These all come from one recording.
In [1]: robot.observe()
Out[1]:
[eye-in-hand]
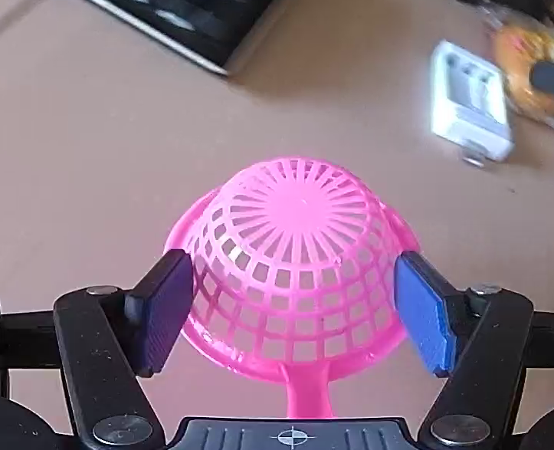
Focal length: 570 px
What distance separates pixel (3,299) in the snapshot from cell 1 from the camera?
About 0.194 meters
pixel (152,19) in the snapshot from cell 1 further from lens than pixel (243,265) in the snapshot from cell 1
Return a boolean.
True
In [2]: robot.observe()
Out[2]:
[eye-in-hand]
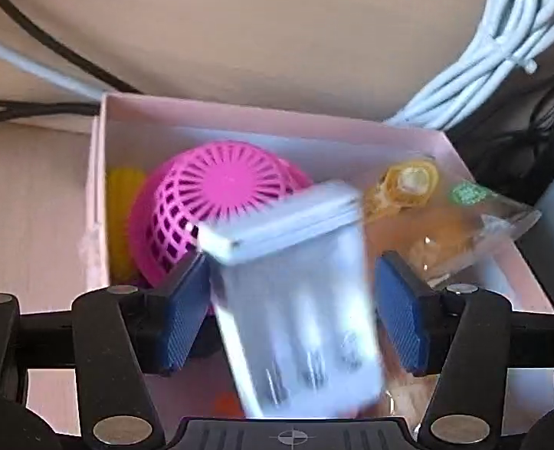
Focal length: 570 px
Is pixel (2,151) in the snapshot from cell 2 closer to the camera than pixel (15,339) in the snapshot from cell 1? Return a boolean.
False
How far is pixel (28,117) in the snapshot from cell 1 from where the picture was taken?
About 0.235 meters
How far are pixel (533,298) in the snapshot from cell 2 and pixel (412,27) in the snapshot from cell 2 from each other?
About 0.177 meters
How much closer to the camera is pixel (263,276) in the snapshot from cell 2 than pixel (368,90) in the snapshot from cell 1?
0.181 meters
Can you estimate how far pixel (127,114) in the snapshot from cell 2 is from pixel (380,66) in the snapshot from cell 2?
About 0.170 meters
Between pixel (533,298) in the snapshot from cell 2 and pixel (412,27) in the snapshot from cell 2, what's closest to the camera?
Pixel (533,298) in the snapshot from cell 2
